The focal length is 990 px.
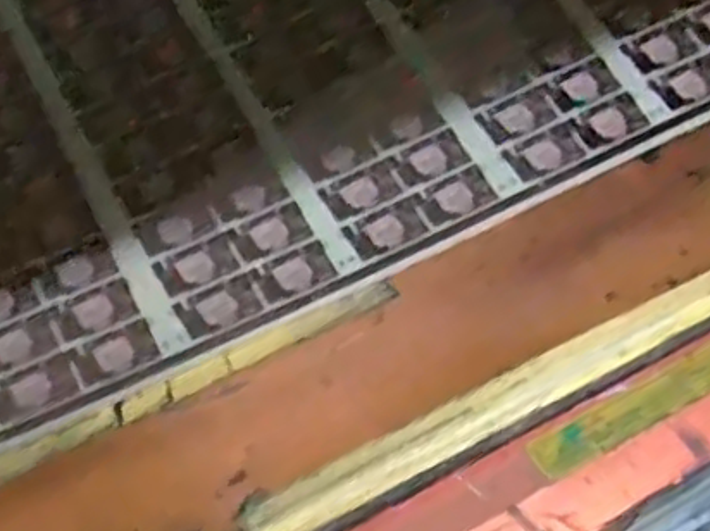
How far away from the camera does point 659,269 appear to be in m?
0.465

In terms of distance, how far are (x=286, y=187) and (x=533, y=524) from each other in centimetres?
19.0

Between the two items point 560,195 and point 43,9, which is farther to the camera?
point 43,9

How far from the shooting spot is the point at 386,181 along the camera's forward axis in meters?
0.466

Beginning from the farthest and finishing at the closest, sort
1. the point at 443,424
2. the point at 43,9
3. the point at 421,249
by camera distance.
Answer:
the point at 43,9 > the point at 421,249 > the point at 443,424

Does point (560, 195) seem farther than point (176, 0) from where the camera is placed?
No

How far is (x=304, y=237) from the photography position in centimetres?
45.3

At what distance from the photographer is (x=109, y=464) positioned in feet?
1.305

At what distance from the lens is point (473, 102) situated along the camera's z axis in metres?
0.492

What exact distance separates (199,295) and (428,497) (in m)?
0.133

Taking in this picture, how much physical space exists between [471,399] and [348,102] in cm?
16.7

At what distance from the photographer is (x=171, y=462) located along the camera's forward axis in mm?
400

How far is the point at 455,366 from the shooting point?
0.432 meters

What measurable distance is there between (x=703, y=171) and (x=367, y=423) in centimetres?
21.6

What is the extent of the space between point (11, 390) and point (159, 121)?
6.01 inches

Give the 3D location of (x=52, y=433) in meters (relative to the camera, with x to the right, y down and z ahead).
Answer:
(-0.124, 0.069, 0.403)

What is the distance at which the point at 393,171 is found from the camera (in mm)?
468

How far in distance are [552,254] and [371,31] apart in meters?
0.151

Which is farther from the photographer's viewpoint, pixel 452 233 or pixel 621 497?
pixel 452 233

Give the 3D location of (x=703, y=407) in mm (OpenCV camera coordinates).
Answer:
(155, 63, 437)

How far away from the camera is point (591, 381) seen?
1.404 ft

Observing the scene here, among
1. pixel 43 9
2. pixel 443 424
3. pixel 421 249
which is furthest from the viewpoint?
pixel 43 9

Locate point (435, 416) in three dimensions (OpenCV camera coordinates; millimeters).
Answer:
(33, 62, 407)
